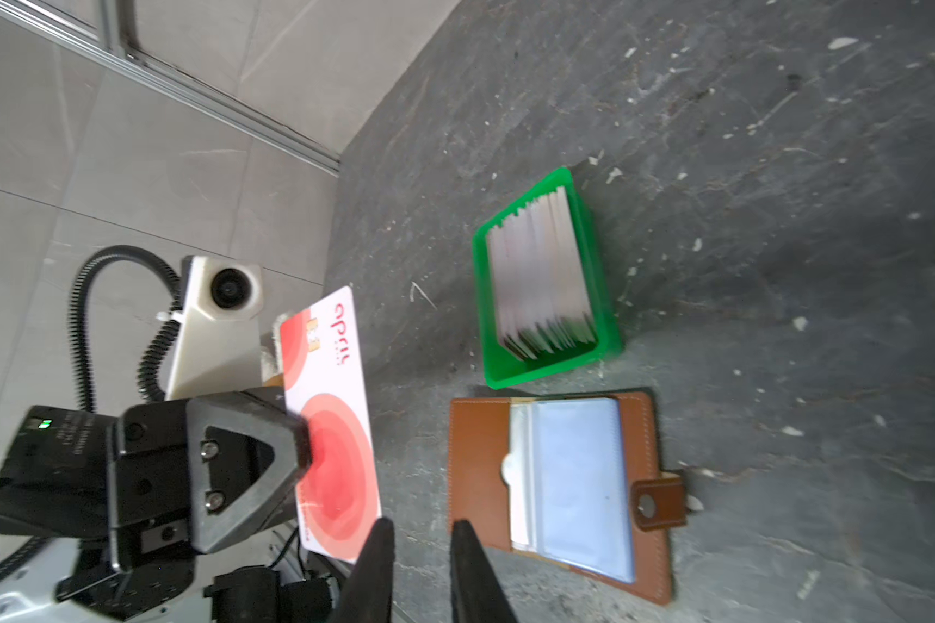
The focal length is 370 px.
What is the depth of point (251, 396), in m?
0.182
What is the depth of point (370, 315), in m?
0.552
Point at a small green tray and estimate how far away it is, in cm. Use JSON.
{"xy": [508, 370], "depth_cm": 27.6}
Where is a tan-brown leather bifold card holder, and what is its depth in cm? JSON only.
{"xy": [479, 422], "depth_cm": 30.5}
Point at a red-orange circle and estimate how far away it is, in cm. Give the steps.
Position in the image: (338, 485)
Edge pixels: (338, 398), (338, 556)
Size in pixels = 556 - 398 = 158 px
Actual size: about 5.2 cm
Distance = focal length * actual size / size in pixels = 370 * 5.2 / 158 = 12.2 cm
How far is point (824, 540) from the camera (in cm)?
15.5
